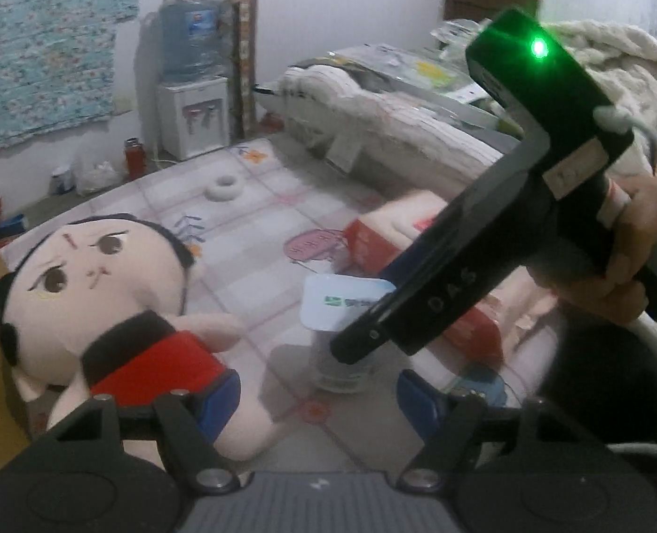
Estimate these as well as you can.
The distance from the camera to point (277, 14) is 149.5 centimeters.
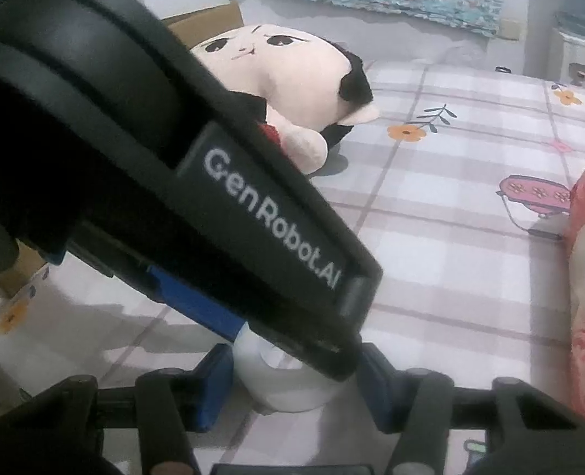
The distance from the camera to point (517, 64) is 141.9 centimeters.
